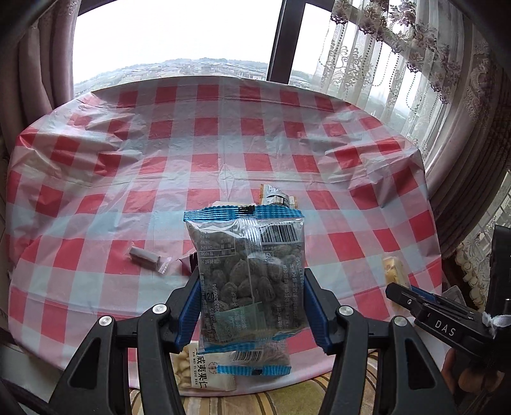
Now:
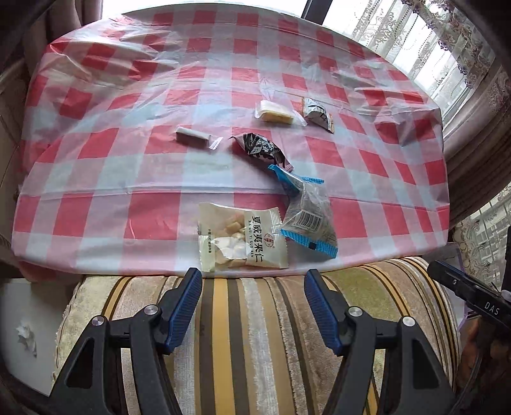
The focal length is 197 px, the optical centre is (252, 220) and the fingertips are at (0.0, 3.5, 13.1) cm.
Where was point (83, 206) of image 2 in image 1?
[61, 316]
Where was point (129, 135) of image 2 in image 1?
[93, 249]
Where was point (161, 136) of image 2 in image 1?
[118, 254]
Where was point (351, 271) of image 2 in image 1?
[301, 387]
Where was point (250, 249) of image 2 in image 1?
[194, 378]
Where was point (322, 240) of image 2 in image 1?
[268, 364]
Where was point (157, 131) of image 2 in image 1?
[115, 247]
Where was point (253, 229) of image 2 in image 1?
[197, 360]
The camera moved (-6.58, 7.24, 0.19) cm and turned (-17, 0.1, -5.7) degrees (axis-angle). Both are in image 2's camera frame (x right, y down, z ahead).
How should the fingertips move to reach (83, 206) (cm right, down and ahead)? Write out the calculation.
Match in image 1: (61, 316)
Lens distortion: too large to triangulate
Estimated depth ≈ 16.7 cm
Right of the camera ≈ -19.7 cm
Down from the camera ≈ -1.7 cm
Offset = (right, down, depth) - fingertips = (-19.7, -1.7, 16.7) - (0.0, 3.5, 13.1) = (-19.7, -5.2, 3.6) cm
Between the fingers? no
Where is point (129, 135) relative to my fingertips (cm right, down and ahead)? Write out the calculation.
Match in image 1: (93, 249)
Lens distortion: too large to triangulate
Estimated depth ≈ 21.8 cm
Right of the camera ≈ -17.2 cm
Down from the camera ≈ -11.9 cm
Offset = (right, down, depth) - fingertips = (-17.2, -11.9, 21.8) - (0.0, 3.5, 13.1) = (-17.2, -15.4, 8.7) cm
Between the fingers? no
